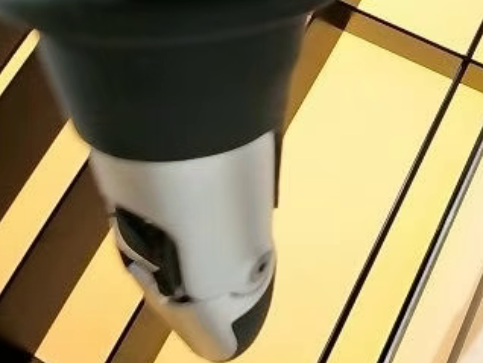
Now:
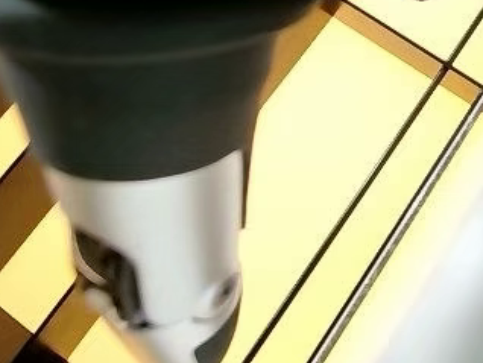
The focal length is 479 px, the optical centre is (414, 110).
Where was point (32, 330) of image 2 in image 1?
out of view
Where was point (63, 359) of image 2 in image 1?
out of view
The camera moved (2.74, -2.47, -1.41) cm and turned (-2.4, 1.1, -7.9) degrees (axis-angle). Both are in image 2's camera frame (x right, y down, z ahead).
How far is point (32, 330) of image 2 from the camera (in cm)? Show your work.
In image 1: out of view, so can't triangulate
Depth ~ 69.7 cm
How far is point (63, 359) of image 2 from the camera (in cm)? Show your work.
In image 1: out of view, so can't triangulate
Depth ~ 69.7 cm
